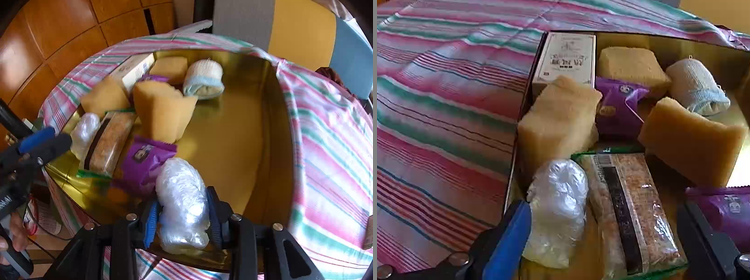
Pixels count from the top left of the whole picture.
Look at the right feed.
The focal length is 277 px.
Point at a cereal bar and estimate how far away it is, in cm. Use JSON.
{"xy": [628, 212], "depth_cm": 16.8}
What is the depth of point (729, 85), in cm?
34.1
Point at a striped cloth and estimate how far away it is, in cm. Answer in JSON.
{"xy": [393, 108], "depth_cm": 24.7}
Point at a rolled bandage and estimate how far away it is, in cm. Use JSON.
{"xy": [697, 88], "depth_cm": 26.1}
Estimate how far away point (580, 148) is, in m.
0.207
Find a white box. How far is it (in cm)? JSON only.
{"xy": [565, 59], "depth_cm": 24.6}
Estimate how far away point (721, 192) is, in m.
0.182
